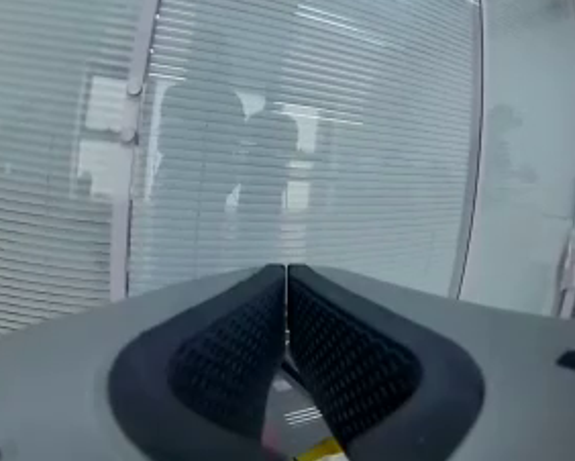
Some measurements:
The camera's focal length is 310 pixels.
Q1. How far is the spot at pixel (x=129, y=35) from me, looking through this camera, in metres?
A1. The camera is 0.50 m from the spot at pixel (x=129, y=35).

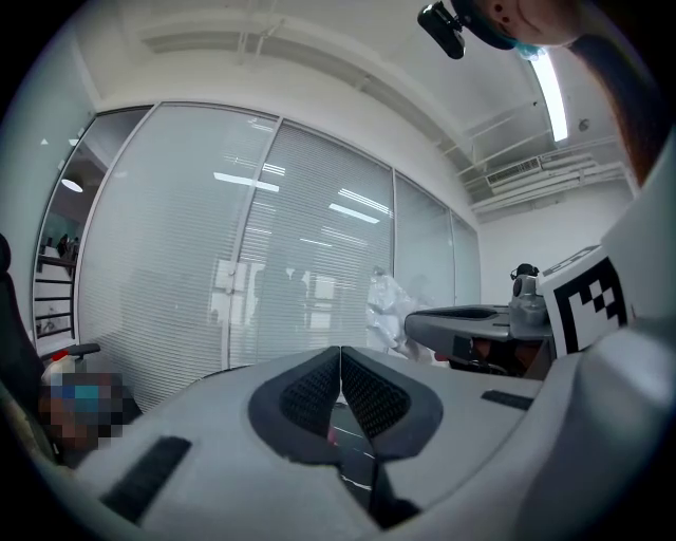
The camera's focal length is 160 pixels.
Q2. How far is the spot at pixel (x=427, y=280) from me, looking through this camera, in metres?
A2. The camera is 1.40 m from the spot at pixel (x=427, y=280).

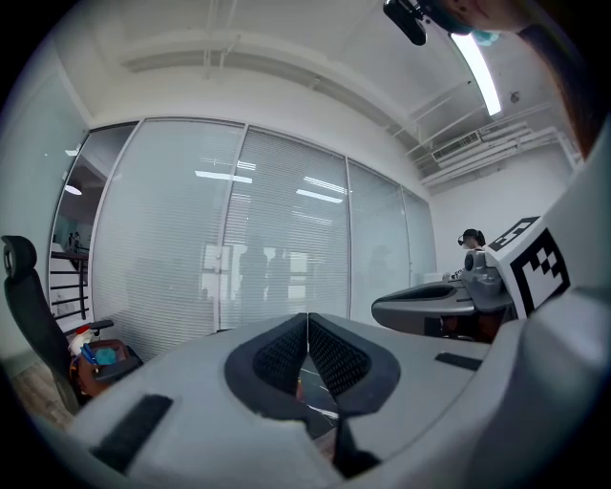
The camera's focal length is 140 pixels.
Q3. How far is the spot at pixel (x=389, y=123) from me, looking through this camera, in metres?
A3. The camera is 1.91 m from the spot at pixel (x=389, y=123).

